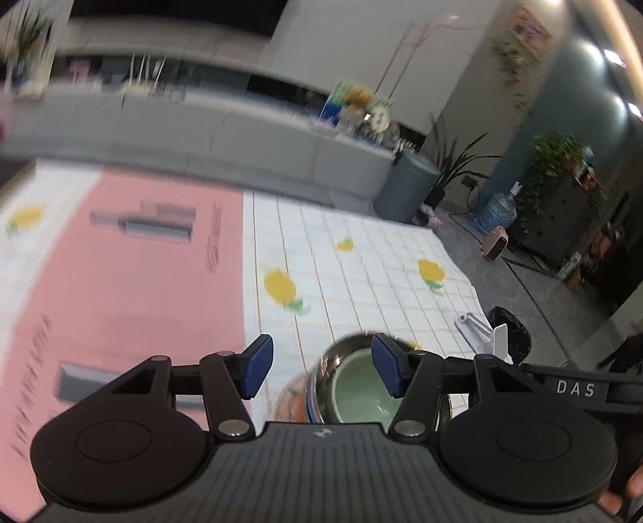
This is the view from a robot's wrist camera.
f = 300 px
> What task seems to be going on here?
Handling stacked bowls on a table
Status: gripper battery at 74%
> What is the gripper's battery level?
74%
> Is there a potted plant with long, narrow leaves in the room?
Yes, there is.
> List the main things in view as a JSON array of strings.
["black gripper with blue tips", "stacked bowls", "tablecloth", "potted plants", "large water bottle", "long wall shelf", "black bin"]
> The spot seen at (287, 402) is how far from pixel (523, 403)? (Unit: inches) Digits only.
10.1
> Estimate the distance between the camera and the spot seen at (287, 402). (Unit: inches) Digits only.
11.0
